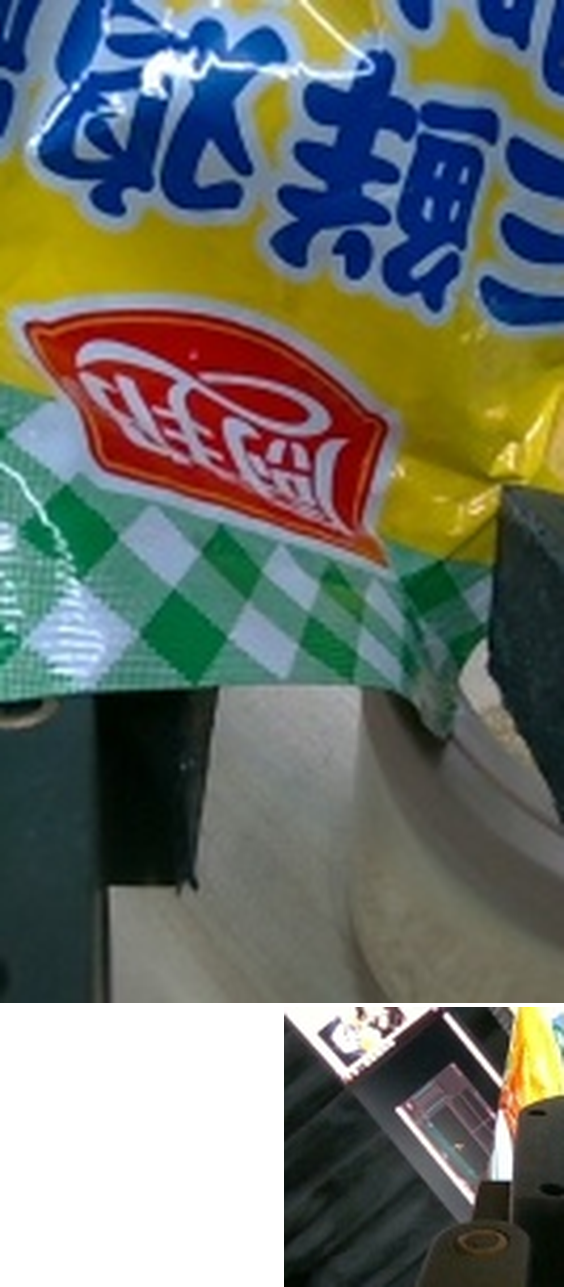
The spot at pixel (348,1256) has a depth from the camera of 2.69 metres.
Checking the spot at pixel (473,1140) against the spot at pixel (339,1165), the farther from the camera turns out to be the spot at pixel (339,1165).
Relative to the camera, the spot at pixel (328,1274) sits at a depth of 2.70 metres.
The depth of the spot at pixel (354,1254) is 2.68 metres.
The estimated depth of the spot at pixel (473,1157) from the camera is 2.04 metres.
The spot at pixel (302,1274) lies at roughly 2.73 metres from the camera.
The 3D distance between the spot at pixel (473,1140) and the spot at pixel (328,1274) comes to 1.02 metres.
